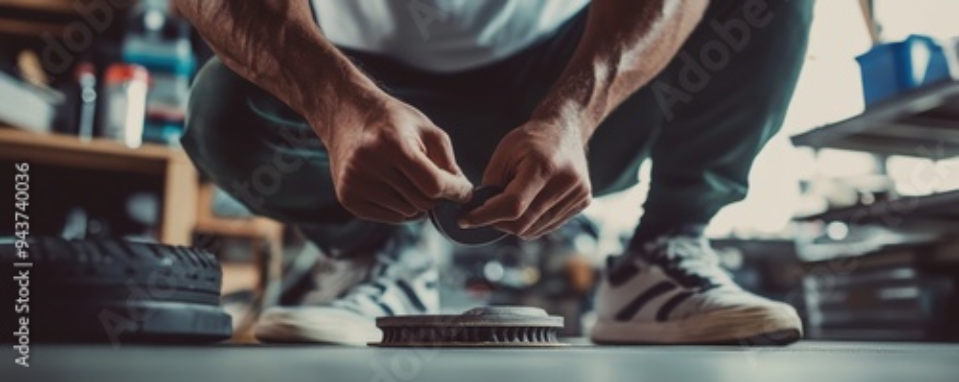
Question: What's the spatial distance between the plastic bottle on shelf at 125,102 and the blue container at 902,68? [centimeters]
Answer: 168.1 centimeters

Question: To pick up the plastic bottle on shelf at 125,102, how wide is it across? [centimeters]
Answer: 8.7 centimeters

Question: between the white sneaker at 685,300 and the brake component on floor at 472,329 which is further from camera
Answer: the white sneaker

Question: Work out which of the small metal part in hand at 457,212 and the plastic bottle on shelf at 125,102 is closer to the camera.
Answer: the small metal part in hand

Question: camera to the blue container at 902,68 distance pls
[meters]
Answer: 2.666 meters

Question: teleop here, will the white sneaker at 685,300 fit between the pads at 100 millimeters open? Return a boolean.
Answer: false

